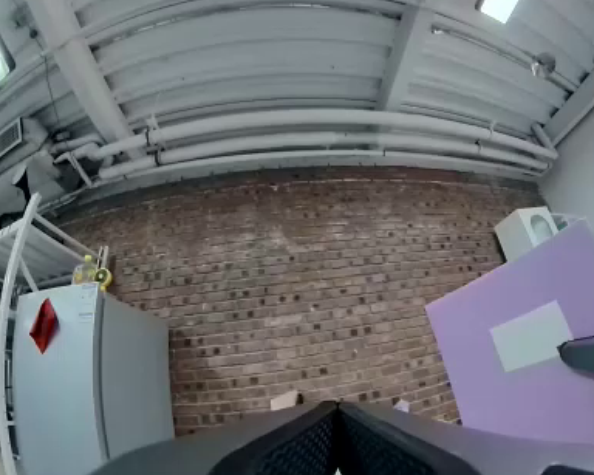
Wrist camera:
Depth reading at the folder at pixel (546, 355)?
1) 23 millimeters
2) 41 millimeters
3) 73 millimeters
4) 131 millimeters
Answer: 4)
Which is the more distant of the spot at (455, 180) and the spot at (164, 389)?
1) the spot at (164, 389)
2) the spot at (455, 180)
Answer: 2)
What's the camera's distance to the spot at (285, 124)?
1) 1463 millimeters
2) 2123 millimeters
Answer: 1)
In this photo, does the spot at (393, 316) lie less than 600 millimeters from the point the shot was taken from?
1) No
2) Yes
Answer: 1)
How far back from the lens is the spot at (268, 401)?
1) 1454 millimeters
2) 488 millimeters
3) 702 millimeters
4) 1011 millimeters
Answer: 4)
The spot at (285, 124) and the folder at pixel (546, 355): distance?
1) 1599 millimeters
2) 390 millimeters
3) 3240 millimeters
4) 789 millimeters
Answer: 1)
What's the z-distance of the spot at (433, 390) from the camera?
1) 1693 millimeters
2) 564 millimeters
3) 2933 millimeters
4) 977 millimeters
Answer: 4)
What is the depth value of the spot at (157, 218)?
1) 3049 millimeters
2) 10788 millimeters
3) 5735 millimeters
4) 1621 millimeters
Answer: 4)
